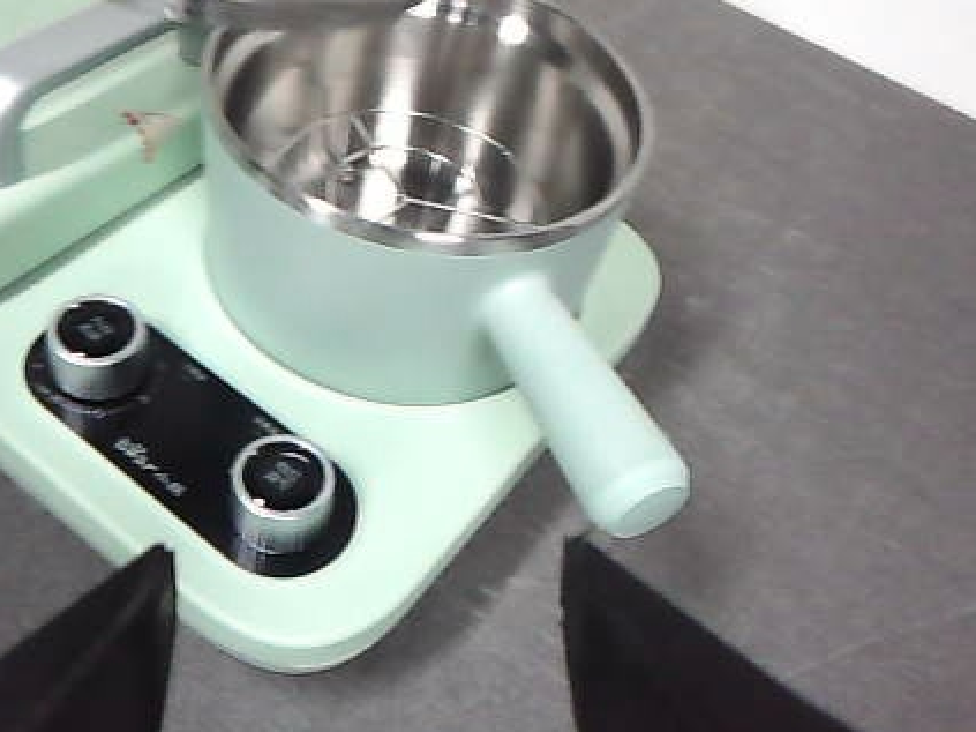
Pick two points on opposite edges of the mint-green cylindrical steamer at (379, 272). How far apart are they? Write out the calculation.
True size ≈ 14.2 cm
Edge pixels: (214, 290), (602, 248)
Size in pixels = √((602 − 214)² + (290 − 248)²) = 390 px
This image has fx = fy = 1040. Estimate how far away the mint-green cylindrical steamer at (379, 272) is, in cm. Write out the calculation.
Depth = focal length × true size / size in pixels = 1040 × 14.2 / 390 = 37.9 cm
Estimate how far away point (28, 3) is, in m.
0.443
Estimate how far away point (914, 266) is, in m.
0.549
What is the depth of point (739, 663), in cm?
9.1
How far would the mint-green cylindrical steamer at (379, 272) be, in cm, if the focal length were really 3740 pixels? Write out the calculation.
Depth = focal length × true size / size in pixels = 3740 × 14.2 / 390 = 136.2 cm
